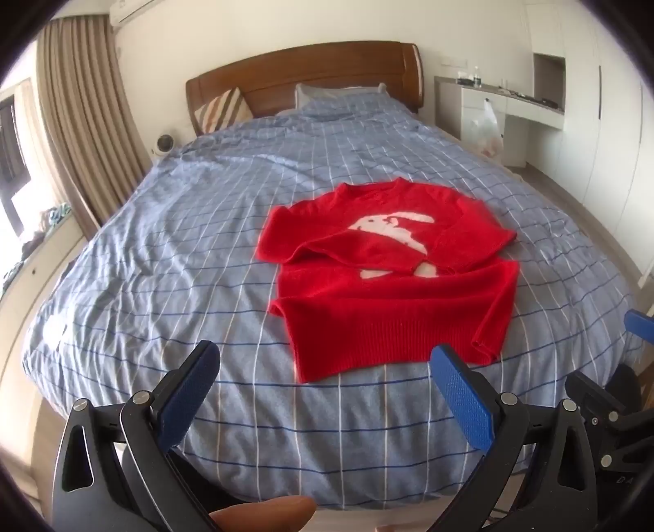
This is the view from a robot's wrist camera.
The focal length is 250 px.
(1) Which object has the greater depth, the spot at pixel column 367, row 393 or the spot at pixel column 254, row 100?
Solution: The spot at pixel column 254, row 100 is deeper.
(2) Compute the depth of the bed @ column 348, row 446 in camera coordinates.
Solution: Around 22.0 centimeters.
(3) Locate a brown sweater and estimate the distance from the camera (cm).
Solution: I can't spot any brown sweater.
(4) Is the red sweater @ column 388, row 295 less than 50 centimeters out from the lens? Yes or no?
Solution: Yes.
